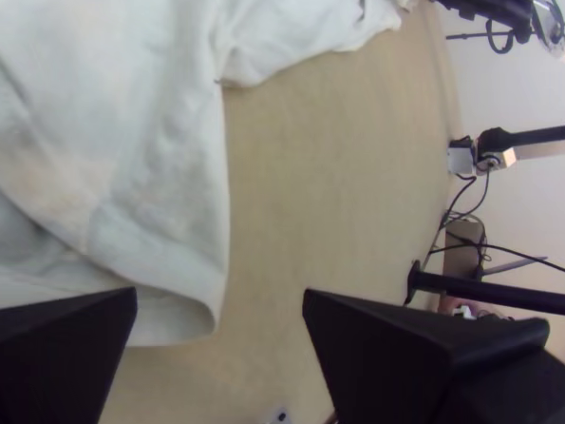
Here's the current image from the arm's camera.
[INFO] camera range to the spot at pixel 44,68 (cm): 9
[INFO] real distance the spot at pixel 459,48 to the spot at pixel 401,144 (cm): 117
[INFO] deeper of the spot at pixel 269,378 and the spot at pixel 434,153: spot at pixel 434,153
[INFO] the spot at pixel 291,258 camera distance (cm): 22
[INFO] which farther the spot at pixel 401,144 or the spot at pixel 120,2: spot at pixel 401,144
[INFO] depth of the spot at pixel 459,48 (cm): 114
